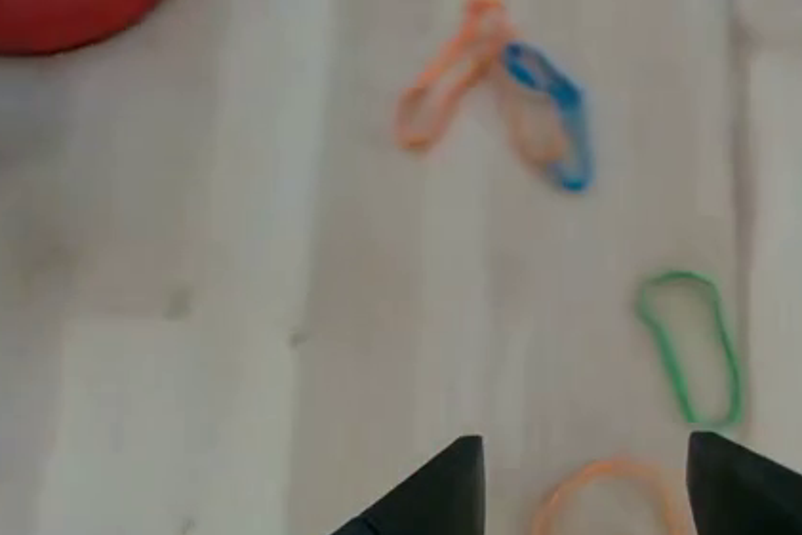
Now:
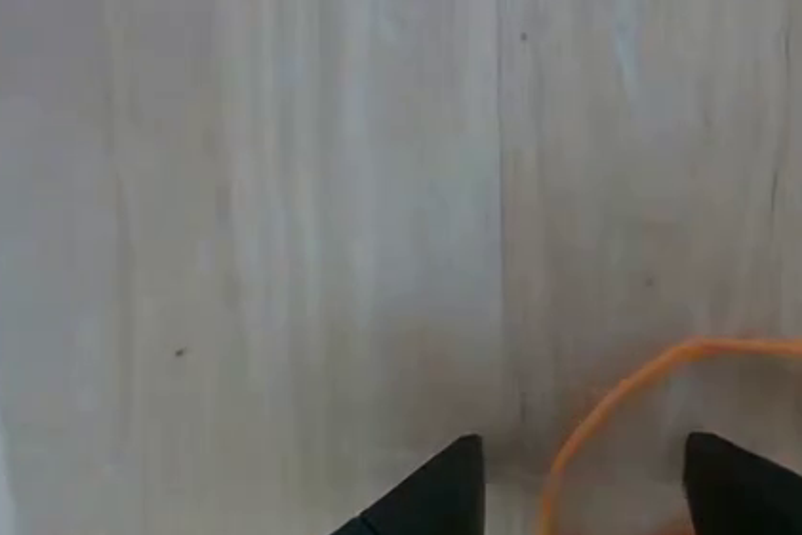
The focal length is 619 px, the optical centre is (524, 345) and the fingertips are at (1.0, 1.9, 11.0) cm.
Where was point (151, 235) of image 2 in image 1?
[370, 415]
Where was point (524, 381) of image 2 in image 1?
[527, 486]
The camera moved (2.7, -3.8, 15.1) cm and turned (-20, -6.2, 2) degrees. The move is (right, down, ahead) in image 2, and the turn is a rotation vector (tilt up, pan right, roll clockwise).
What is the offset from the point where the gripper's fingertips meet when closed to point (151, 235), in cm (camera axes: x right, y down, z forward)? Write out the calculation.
In image 1: (370, 415)
Lens distortion: small
With the camera's turn undone = (370, 415) rotated by (20, 6.2, -2) degrees = (436, 201)
Shift in x = 436 - 151 = 285 px
Pixels from centre = 436 - 524 = -88 px
Depth = (focal length * move right - pixels from centre * move ahead) / shift = (619 * 2.7 - (-88) * 15.1) / 285 = (1671.3 - (-1328.8)) / 285 = 3000.1 / 285 = 10.5 cm
Right of the camera = (x - centre x) * depth / focal length = (151 - 524) * 10.5 / 619 = -6.3 cm
Down from the camera = (y - centre y) * depth / focal length = (235 - 345) * 10.5 / 619 = -1.9 cm
From the fingertips = (right, down, depth) - fingertips = (-6.3, -1.9, 10.5) - (1.0, 1.9, 11.0) = (-7.3, -3.8, -0.5) cm
Would closing now pinch that exact spot? no
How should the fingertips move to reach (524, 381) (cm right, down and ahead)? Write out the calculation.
In image 1: (527, 486)
Lens distortion: small
With the camera's turn undone = (527, 486) rotated by (20, 6.2, -2) degrees = (595, 266)
Shift in y = 266 - 381 = -115 px
Pixels from centre = 266 - 345 = -79 px
Depth = (focal length * move down - pixels from centre * move ahead) / shift = (619 * (-3.8) - (-79) * 15.1) / (-115) = (-2352.2 - (-1192.9)) / (-115) = -1159.3 / (-115) = 10.1 cm
Right of the camera = (x - centre x) * depth / focal length = (524 - 524) * 10.1 / 619 = 0.0 cm
Down from the camera = (y - centre y) * depth / focal length = (381 - 345) * 10.1 / 619 = 0.6 cm
From the fingertips = (right, down, depth) - fingertips = (0.0, 0.6, 10.1) - (1.0, 1.9, 11.0) = (-1.0, -1.3, -0.9) cm
Would closing now pinch that exact spot? maybe
